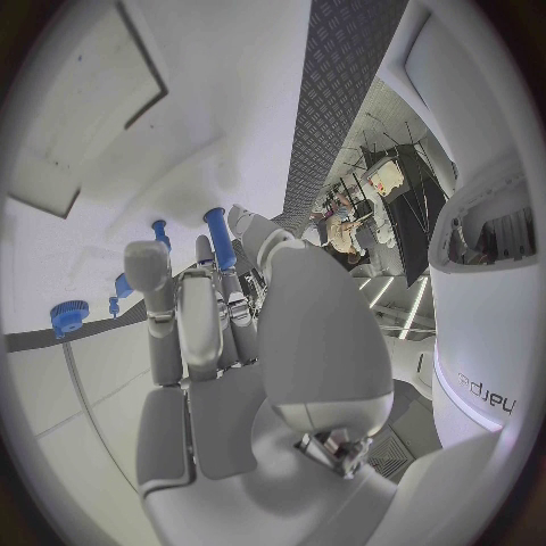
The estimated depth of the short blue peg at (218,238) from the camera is 121 millimetres.
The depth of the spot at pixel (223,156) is 87 millimetres.
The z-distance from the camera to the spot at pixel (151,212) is 86 millimetres.
